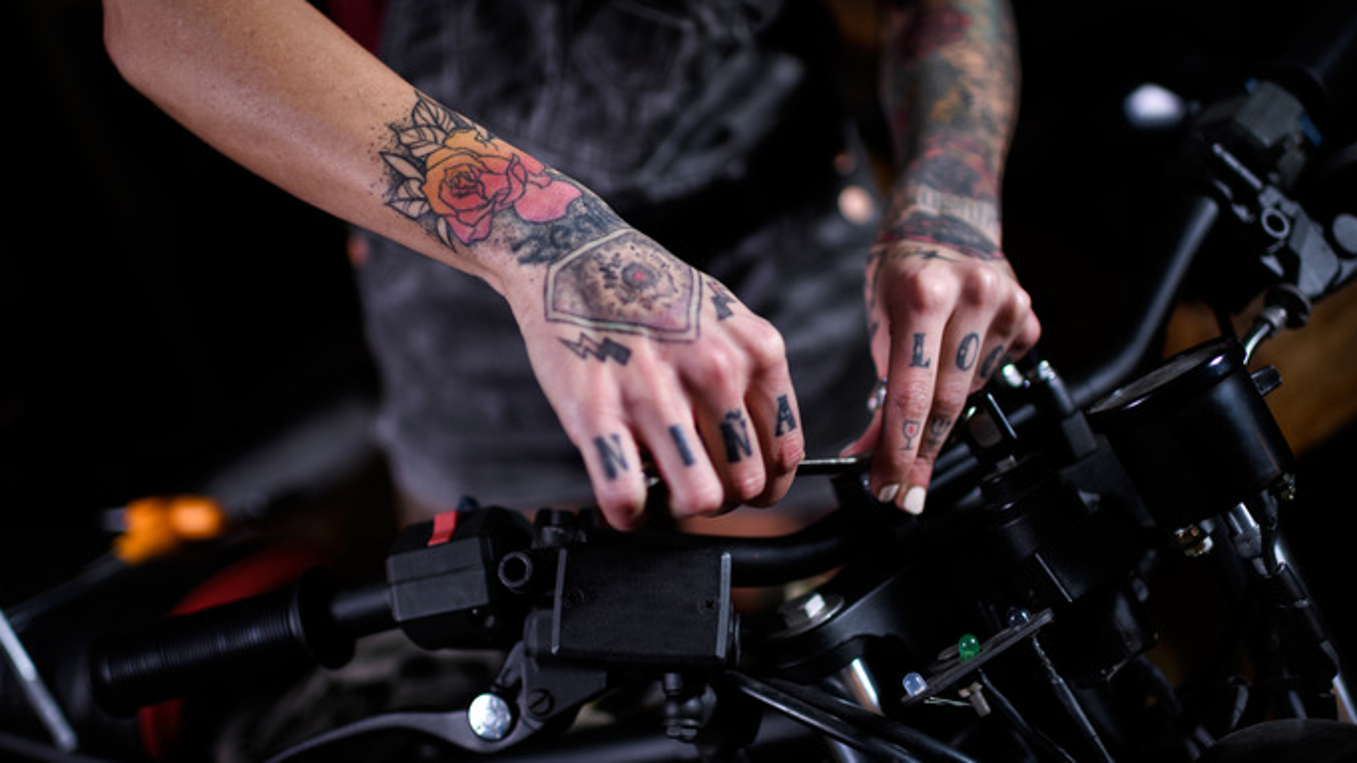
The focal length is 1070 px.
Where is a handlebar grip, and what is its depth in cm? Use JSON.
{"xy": [220, 646], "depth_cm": 45.1}
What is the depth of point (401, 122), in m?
0.446
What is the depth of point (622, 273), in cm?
41.0
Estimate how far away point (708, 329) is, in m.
0.396
